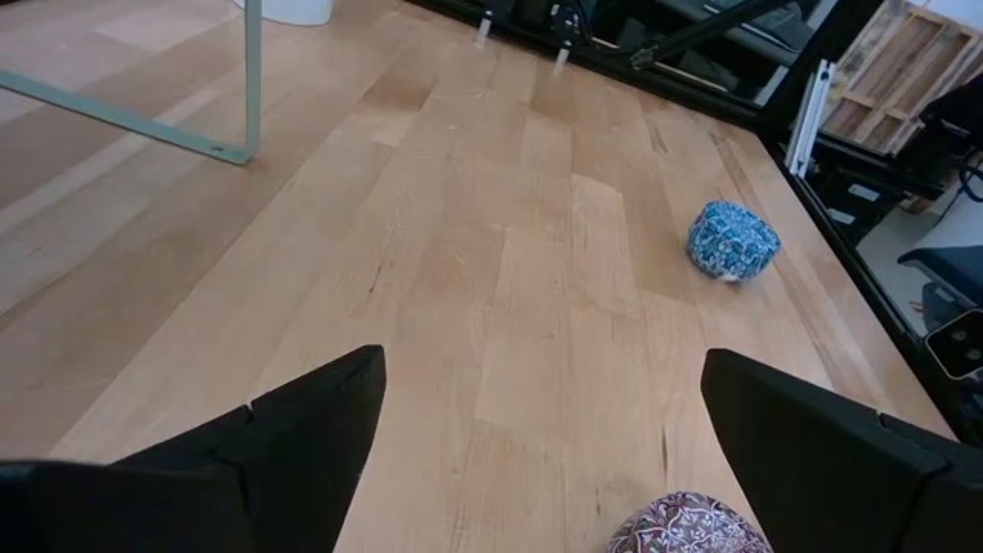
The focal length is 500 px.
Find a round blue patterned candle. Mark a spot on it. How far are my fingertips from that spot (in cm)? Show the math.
Where the fingertips would meet: at (542, 368), depth ~ 11.0 cm
Round blue patterned candle: at (734, 243), depth ~ 36.4 cm
Forward = object depth - fingertip depth = 36.4 - 11.0 = 25.4 cm
Right of the fingertips ~ 16.5 cm
Down from the fingertips ~ -4.7 cm
Straight-line distance = sqrt(forward**2 + right**2 + down**2) = sqrt(25.4**2 + 16.5**2 + (-4.7)**2) = 30.7 cm
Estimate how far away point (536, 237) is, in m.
0.351
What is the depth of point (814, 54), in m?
0.651
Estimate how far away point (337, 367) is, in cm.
9.1
